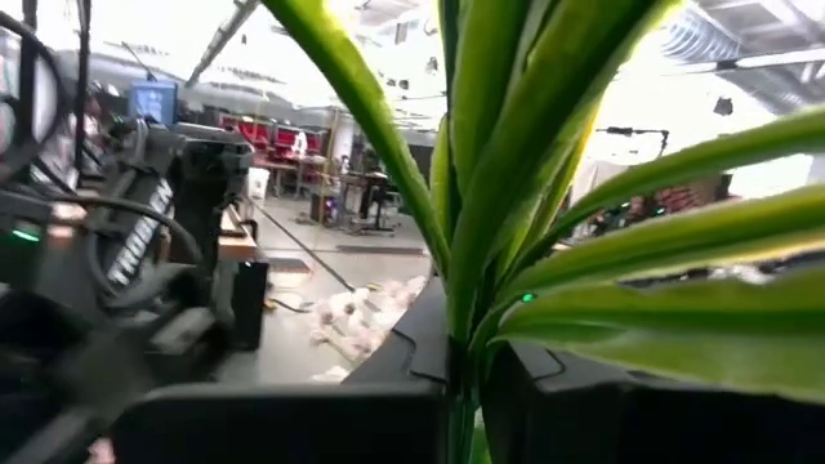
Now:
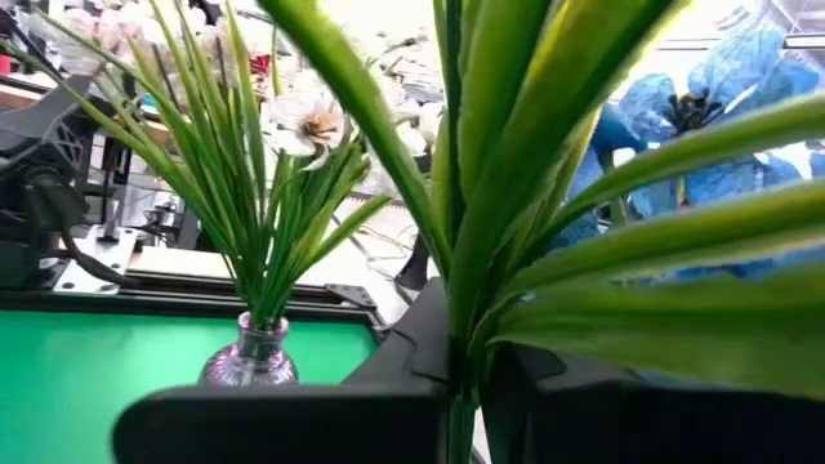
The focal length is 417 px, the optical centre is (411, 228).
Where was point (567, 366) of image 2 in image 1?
on the gripper
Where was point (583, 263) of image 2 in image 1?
on the gripper
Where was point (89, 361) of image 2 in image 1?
out of view
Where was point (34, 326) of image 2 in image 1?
out of view
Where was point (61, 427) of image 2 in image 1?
out of view
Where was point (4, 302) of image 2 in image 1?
out of view
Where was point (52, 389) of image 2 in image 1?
out of view
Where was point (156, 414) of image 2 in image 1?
on the gripper
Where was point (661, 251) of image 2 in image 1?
on the gripper
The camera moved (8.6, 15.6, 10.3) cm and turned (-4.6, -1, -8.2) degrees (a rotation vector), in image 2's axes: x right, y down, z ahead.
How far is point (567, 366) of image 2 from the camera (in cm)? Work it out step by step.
Same point in image 1: it moves with the camera, so can't triangulate
Estimated depth ≈ 6.1 cm
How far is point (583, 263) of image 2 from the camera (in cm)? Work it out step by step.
Same point in image 1: it moves with the camera, so can't triangulate
Estimated depth ≈ 7.1 cm
